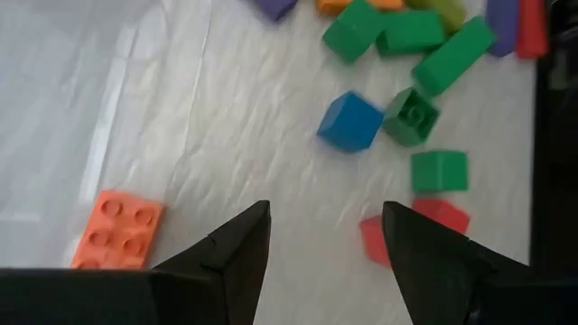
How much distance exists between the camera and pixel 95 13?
0.581 feet

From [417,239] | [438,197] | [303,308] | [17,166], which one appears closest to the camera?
[417,239]

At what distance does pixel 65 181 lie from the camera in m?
0.16

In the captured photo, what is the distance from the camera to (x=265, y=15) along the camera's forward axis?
213 millimetres

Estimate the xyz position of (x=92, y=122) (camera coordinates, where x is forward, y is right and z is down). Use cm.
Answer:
(17.1, -11.7, -2.6)

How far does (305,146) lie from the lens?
0.700 feet

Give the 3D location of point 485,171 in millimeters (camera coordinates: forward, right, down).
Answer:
(269, 180, 6)

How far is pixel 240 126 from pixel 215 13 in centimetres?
8.1

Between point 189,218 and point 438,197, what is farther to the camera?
point 438,197

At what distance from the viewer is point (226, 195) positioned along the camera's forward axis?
19.2cm

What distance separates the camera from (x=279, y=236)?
201 mm

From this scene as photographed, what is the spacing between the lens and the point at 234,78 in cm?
20.1

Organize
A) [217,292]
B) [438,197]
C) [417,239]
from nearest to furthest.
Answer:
[217,292] → [417,239] → [438,197]

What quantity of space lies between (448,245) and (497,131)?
268mm

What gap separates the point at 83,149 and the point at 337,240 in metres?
0.17

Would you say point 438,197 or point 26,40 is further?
point 438,197

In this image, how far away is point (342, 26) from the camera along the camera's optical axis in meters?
0.21

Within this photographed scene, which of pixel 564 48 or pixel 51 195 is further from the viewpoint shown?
pixel 564 48

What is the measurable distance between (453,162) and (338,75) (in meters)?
0.11

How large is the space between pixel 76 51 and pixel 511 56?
37.6 cm

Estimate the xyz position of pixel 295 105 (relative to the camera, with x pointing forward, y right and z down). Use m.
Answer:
(0.214, 0.003, -0.044)

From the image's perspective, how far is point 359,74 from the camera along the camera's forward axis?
23.4cm

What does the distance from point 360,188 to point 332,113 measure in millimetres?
62
